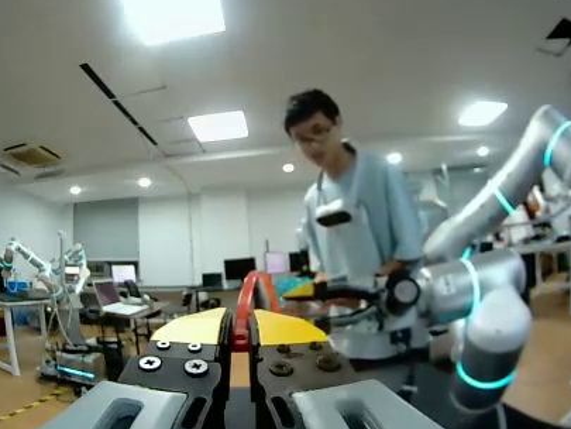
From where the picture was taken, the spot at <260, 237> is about 5.15 m away.
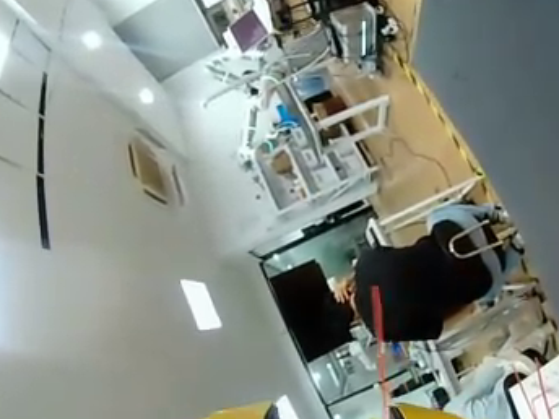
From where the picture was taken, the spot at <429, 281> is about 1.26 m away.
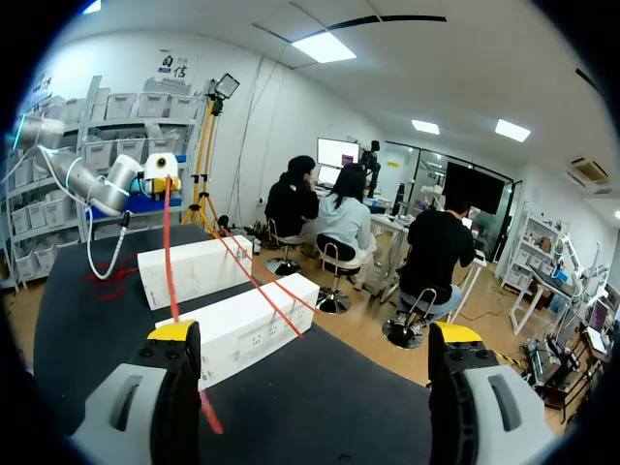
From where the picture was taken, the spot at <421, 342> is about 1.33 m away.
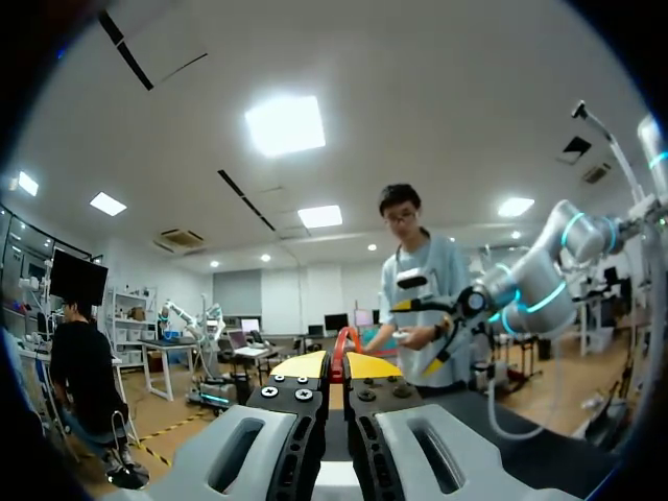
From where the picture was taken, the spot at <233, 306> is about 4.92 m away.
